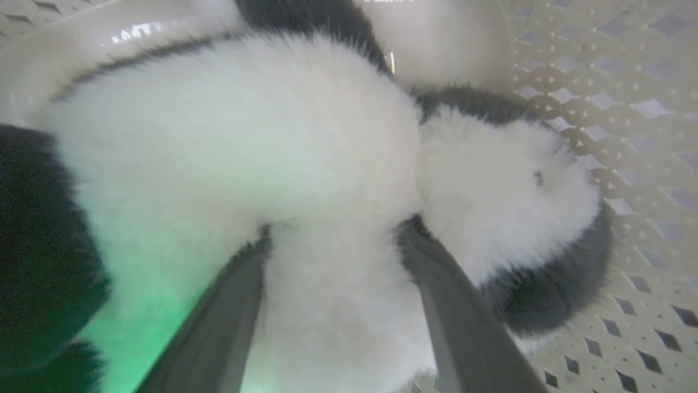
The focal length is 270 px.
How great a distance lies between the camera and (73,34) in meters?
0.11

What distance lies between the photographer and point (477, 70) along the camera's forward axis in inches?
5.16

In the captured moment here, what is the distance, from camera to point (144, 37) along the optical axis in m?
0.12

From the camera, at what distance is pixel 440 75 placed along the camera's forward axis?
0.14 meters

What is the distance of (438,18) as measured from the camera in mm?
126

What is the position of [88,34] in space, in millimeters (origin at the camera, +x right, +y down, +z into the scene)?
(-110, -67, 109)

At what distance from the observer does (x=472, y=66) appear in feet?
0.43

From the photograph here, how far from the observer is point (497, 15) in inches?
4.59

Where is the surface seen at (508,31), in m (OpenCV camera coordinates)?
(0.073, -0.071, 0.117)

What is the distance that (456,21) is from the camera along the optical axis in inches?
4.91

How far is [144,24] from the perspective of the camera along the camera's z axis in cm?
11.3
